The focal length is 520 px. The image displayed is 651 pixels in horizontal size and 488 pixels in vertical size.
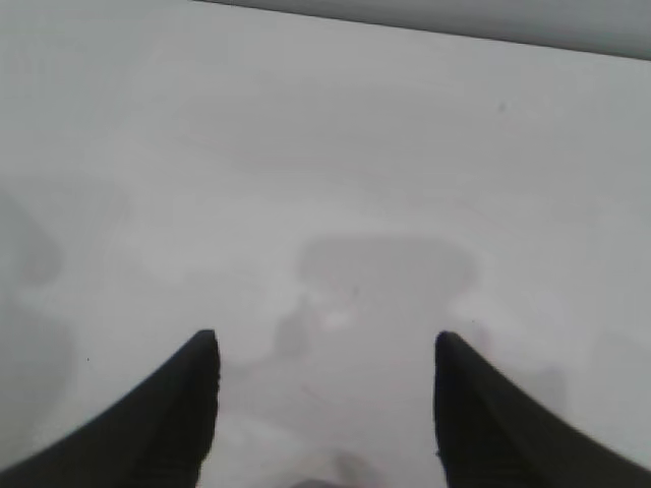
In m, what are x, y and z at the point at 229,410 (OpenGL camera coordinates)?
(-0.044, -0.078, -0.231)

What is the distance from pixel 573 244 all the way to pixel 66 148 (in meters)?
0.252

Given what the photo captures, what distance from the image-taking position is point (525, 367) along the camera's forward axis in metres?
0.222

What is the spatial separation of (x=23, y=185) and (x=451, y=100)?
221 mm

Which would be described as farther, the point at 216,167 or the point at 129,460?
the point at 216,167

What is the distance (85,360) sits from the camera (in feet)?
0.810

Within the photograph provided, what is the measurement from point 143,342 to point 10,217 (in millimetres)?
98

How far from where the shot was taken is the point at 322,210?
0.819ft

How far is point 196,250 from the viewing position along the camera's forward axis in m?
0.250

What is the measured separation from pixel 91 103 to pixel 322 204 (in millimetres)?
137

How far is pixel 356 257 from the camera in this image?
240 millimetres

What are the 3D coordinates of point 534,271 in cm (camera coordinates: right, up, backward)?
(9.1, -1.7, -23.3)

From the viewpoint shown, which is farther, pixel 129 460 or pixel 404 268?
pixel 404 268

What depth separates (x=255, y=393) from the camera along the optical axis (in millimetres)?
231

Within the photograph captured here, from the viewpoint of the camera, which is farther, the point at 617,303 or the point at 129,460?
the point at 617,303

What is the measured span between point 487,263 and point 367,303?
2.24 inches

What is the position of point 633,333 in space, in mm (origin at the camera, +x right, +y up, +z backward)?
(130, -43, -225)

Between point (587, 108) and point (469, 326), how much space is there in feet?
0.409

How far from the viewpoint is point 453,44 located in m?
0.279

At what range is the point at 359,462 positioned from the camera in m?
0.223

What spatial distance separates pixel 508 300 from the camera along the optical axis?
22.9 centimetres
